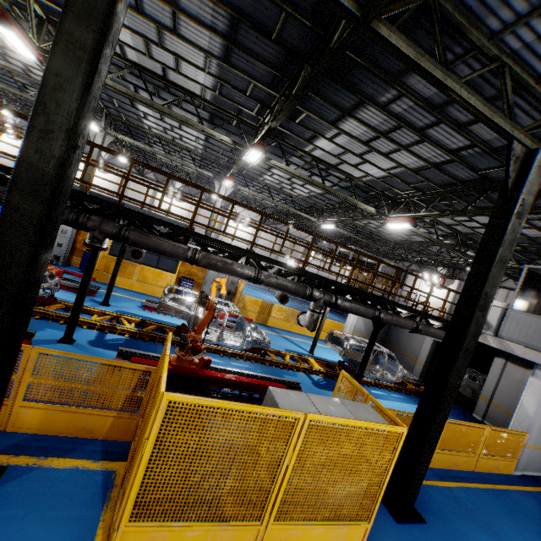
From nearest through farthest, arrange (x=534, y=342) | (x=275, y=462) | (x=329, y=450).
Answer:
(x=275, y=462) → (x=329, y=450) → (x=534, y=342)

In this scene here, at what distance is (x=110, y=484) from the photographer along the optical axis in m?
4.25

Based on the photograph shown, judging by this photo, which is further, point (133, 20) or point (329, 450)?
point (133, 20)

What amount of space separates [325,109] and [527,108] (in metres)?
4.92

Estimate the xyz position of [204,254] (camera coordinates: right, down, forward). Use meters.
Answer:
(-1.94, -0.49, 8.01)

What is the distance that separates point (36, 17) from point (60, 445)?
12.5 metres

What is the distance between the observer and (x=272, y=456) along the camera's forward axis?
3.82 meters

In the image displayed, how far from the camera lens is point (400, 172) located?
429 inches

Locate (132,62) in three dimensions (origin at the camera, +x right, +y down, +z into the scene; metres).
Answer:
(-4.91, -7.37, 9.61)

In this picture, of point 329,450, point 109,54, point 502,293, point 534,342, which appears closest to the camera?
point 109,54

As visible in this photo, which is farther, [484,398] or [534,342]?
[484,398]

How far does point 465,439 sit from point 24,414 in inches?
433

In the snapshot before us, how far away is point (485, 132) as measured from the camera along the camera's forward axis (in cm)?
712

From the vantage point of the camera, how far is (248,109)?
33.1 feet

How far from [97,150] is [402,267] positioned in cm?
2335

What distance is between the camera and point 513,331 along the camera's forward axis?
10.1 meters

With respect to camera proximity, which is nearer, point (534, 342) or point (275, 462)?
point (275, 462)

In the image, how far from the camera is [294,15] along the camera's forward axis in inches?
222

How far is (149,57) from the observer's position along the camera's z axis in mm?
8953

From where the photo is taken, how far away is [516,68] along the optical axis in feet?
16.8

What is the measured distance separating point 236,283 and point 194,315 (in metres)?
8.16

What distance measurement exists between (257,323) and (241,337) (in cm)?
528

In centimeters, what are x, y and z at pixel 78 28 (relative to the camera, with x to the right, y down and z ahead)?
(-212, -267, 298)
